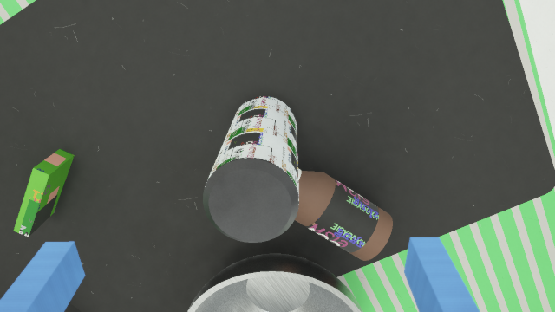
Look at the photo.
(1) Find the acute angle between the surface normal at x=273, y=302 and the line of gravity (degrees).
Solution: 0°
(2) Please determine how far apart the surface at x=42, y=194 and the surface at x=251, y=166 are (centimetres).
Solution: 21.5 cm
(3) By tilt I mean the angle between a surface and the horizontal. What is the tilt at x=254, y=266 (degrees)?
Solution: 81°
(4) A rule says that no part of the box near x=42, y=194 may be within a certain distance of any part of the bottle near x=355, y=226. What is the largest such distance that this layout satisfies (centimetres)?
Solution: 17.4 cm
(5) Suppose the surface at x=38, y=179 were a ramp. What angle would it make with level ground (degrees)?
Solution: 0°
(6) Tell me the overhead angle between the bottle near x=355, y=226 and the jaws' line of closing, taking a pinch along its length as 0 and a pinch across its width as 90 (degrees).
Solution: 35°
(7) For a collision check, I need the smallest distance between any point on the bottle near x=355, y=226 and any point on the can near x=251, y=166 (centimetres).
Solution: 0.5 cm
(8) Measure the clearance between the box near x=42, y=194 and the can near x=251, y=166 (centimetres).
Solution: 14.6 cm
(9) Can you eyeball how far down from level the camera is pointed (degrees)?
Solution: 67°
